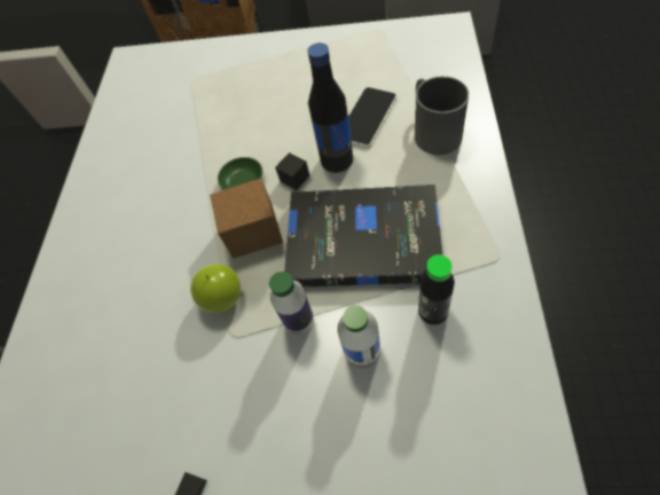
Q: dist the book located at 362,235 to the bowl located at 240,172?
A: ~27.5 centimetres.
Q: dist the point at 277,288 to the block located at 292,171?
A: ~27.4 centimetres.
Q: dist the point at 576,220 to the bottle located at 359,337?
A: ~138.5 centimetres.
